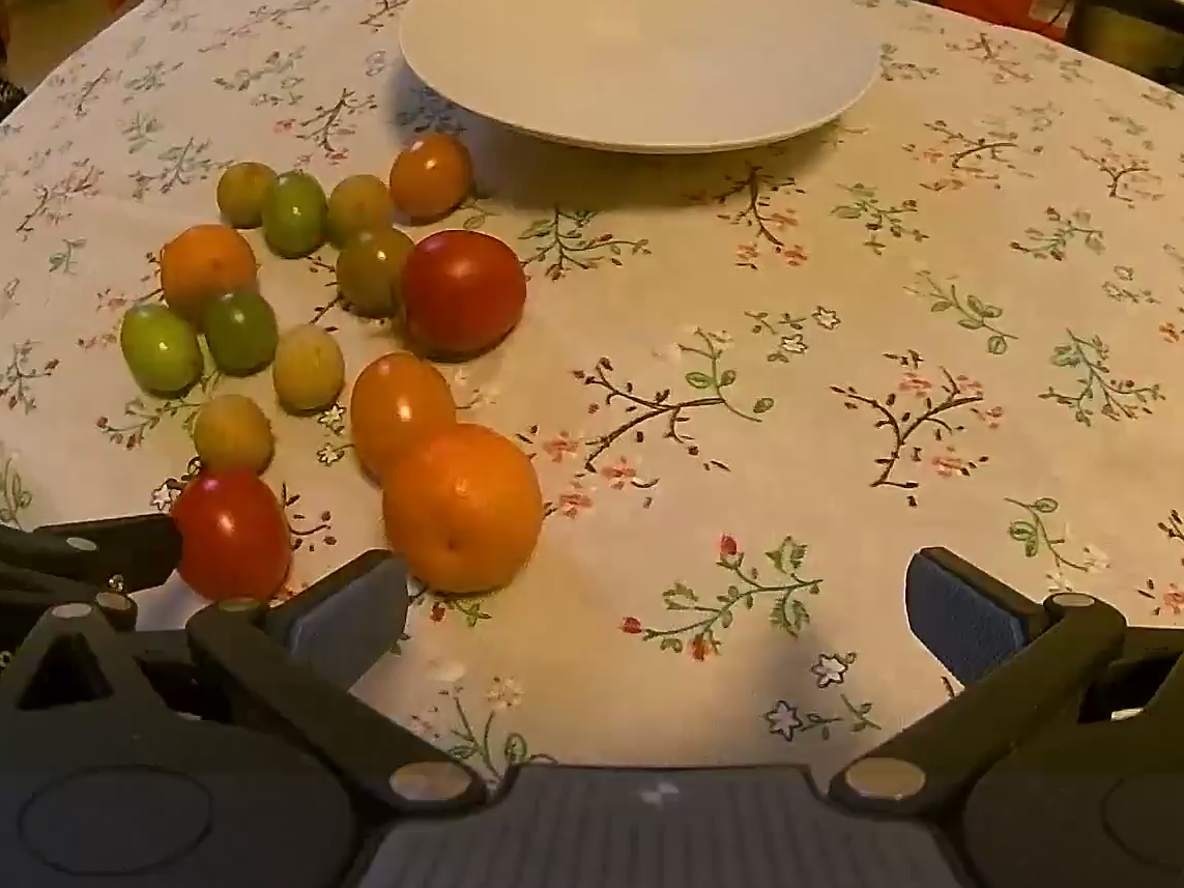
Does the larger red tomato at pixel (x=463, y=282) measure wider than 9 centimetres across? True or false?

False

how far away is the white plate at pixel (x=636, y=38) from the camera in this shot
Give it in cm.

Around 35.5 centimetres

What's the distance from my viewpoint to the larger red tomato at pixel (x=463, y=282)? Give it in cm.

Around 22.7 centimetres

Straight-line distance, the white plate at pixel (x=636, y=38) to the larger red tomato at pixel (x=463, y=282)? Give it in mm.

Around 194 millimetres

